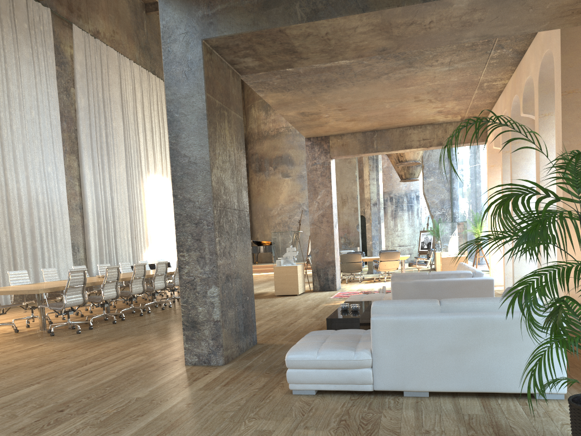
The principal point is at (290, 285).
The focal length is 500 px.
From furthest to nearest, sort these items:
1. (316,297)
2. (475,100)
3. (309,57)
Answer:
(316,297), (475,100), (309,57)

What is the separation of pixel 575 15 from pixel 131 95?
17.6 metres

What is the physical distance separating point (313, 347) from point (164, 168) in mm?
19240

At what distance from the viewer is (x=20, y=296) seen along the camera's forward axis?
9.18m

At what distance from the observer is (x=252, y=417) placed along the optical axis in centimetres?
353

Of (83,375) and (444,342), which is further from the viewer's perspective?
(83,375)

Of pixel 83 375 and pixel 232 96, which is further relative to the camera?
pixel 232 96

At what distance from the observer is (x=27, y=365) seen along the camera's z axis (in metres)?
5.72

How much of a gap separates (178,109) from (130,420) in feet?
10.2

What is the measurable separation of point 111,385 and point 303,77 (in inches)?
224

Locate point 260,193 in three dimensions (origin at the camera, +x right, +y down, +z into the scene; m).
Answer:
(-1.62, -5.02, 27.15)

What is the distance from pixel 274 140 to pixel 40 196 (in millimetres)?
14500

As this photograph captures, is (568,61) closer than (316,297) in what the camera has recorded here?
Yes

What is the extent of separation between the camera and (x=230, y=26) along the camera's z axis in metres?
4.83

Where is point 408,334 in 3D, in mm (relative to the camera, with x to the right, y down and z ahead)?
(886, 364, 3736)

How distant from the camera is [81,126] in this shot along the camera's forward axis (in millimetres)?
16240

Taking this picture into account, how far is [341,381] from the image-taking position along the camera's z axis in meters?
3.89

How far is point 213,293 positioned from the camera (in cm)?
512

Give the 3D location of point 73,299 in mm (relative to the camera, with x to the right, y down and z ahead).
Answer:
(-3482, 224, 7999)

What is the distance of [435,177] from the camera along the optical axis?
704 inches

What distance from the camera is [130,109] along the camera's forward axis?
62.7ft

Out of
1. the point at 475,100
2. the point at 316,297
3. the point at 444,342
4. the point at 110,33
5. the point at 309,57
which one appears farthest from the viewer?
the point at 110,33

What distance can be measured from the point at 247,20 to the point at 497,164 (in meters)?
8.48
